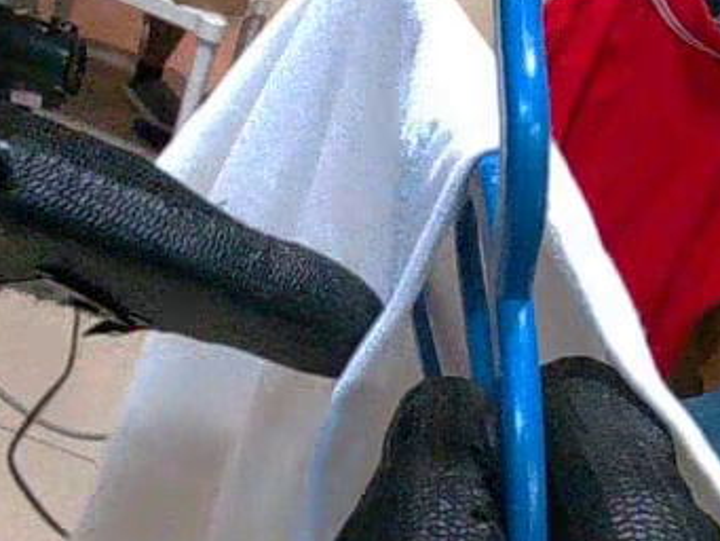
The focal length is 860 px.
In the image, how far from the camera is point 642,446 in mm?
73

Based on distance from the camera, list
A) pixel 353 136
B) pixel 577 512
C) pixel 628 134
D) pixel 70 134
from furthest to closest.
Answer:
1. pixel 628 134
2. pixel 353 136
3. pixel 70 134
4. pixel 577 512

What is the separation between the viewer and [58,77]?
126.6 centimetres

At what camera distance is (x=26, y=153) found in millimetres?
122

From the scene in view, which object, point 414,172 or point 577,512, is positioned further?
point 414,172

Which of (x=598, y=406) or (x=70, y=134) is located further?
(x=70, y=134)

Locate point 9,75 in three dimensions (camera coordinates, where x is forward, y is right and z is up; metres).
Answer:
(1.258, -0.493, 0.275)

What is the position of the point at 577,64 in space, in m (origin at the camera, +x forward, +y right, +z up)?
(0.827, 0.215, 0.202)

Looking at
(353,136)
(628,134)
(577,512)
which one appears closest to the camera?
(577,512)

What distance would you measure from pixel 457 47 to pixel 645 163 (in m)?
0.757

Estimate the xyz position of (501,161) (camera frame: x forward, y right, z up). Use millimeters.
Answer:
(79, 13, 10)

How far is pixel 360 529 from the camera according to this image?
0.067 m

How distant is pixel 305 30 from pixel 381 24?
3.0cm

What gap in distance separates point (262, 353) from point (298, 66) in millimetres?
110

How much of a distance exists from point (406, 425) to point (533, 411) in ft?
0.038

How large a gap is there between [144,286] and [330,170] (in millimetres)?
98

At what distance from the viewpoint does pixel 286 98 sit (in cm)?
22.6

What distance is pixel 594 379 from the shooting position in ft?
0.275

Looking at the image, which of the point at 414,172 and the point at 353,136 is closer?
the point at 414,172

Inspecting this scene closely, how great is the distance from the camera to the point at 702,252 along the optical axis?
0.866 metres

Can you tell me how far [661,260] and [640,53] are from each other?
21.2 cm

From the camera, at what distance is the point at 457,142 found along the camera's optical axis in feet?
0.389

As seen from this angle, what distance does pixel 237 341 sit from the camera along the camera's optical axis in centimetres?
13.2
